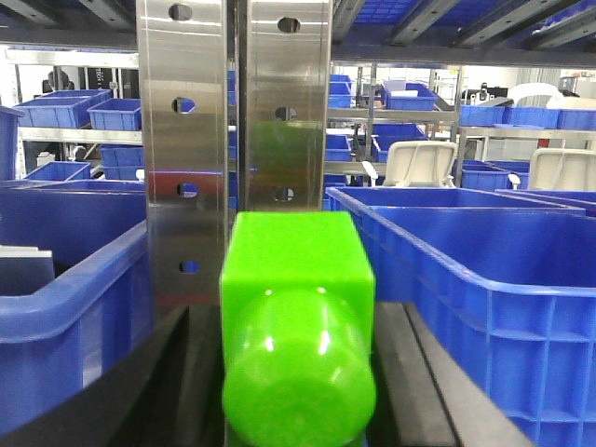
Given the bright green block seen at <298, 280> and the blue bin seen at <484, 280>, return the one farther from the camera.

I'd go with the blue bin.

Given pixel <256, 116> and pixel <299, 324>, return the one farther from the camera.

I'd go with pixel <256, 116>.

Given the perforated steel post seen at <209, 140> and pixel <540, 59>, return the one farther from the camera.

I'd go with pixel <540, 59>.

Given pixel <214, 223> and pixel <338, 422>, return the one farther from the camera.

I'd go with pixel <214, 223>.

